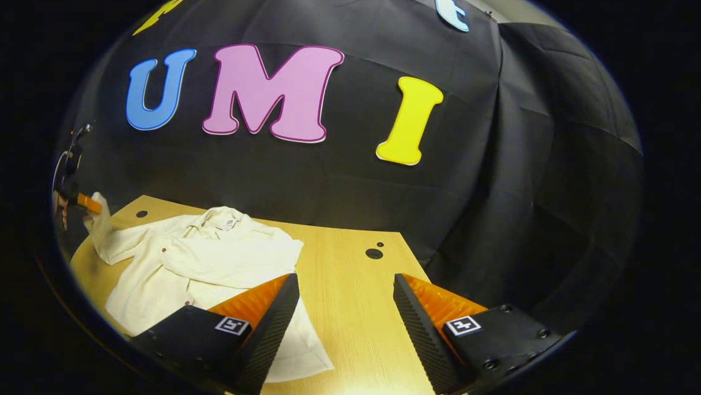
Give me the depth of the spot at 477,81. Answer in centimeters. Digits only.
51.9

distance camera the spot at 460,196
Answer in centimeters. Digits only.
74.3

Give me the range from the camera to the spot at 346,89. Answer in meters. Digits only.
0.465

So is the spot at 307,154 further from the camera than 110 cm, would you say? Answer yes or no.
no

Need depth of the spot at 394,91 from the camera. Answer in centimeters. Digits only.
49.3

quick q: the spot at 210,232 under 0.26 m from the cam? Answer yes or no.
no

